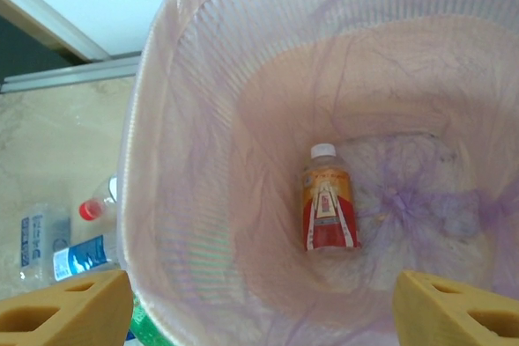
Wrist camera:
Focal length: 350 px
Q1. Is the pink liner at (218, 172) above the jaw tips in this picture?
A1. Yes.

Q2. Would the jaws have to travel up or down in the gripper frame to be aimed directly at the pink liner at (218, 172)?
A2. The gripper should go down.

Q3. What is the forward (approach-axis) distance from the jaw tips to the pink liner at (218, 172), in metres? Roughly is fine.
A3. 0.16 metres along the approach axis.

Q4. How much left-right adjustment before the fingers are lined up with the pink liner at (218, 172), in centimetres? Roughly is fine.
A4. My estimate is 3 centimetres left.

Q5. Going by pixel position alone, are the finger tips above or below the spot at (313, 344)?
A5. The finger tips appear above the spot at (313, 344) in the image.

